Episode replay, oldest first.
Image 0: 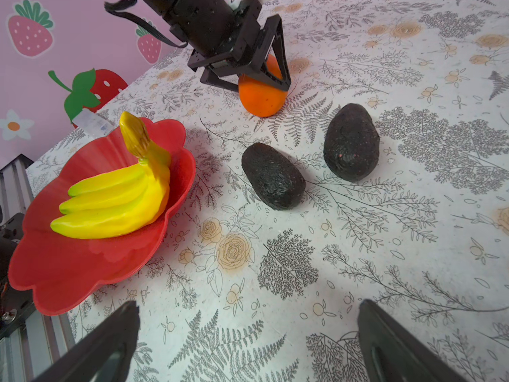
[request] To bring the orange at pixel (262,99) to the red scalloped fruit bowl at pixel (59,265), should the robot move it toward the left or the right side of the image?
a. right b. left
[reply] b
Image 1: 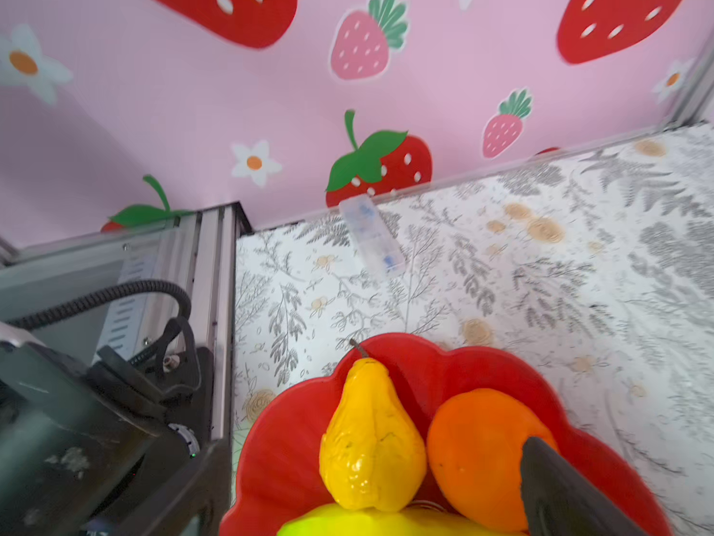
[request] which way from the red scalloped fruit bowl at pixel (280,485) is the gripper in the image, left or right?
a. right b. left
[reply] a
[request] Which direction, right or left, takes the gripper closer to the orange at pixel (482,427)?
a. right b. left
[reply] a
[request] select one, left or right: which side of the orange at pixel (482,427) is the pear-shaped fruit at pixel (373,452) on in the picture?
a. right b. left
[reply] b
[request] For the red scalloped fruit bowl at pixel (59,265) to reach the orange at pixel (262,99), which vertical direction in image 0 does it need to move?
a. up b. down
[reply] a
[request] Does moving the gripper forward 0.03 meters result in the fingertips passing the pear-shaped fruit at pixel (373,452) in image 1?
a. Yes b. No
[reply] b
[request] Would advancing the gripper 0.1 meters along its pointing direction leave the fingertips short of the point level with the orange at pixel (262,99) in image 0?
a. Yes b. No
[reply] a
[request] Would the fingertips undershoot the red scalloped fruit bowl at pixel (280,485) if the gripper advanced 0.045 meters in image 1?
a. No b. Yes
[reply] b
